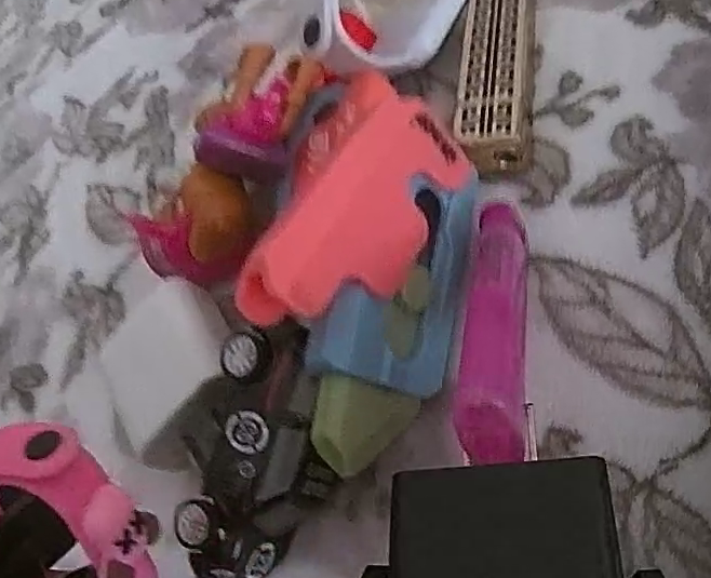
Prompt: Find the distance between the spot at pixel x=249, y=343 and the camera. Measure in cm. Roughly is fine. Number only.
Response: 17

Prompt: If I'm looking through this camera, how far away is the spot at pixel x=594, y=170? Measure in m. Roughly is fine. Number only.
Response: 0.18

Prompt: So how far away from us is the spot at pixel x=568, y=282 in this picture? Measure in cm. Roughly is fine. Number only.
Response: 17

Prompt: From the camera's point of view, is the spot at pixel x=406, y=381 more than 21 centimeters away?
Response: no

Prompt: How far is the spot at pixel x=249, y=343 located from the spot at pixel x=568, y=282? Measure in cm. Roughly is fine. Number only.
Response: 9

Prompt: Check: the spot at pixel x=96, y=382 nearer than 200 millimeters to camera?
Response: no

